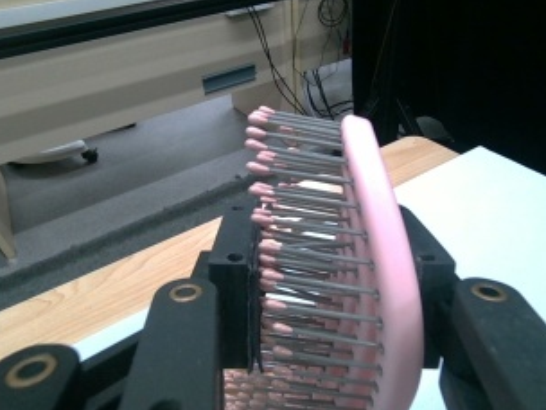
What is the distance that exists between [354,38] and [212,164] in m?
0.76

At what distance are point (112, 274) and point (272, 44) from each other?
1.26 meters

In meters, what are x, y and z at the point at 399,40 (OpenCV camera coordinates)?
(0.413, -0.536, 1.269)

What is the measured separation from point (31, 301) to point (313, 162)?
380 millimetres

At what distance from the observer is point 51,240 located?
4.544 feet

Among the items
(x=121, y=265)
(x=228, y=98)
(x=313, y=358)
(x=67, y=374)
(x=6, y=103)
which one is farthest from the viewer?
(x=228, y=98)

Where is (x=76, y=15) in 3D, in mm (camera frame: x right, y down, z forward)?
(-524, -505, 1039)

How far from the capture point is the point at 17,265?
4.266ft

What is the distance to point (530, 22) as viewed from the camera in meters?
1.06

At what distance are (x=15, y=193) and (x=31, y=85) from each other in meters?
0.72

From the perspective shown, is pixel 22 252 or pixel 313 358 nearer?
pixel 313 358

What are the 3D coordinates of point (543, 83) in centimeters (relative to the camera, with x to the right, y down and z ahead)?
(76.9, -34.5, 109.8)

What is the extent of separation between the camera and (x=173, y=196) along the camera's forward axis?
1535mm

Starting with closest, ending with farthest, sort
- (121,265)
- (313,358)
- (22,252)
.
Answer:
(313,358) < (121,265) < (22,252)

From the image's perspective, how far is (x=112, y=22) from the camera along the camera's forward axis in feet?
2.75

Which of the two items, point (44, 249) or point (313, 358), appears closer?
point (313, 358)

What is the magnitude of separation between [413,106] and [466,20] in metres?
0.35

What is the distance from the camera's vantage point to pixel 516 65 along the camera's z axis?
3.769 feet

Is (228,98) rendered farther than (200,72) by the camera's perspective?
Yes

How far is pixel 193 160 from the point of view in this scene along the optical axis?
1.73m

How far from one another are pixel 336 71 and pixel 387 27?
642mm

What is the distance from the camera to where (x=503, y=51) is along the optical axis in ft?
3.82

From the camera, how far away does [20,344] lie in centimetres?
33.4
